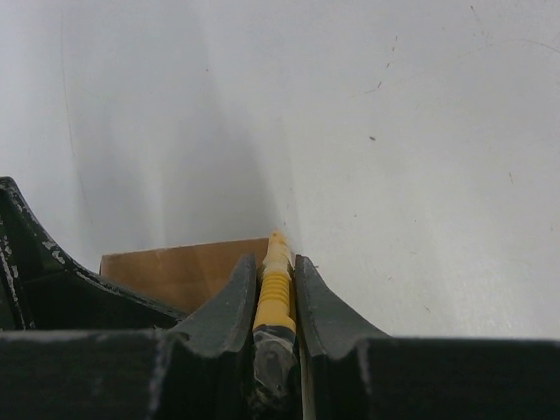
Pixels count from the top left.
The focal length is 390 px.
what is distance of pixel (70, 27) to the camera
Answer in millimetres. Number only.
437

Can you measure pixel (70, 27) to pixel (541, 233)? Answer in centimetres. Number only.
50.0

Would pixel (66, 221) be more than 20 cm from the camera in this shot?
Yes.

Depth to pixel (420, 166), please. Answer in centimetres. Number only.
30.8

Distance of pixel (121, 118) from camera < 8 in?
No.

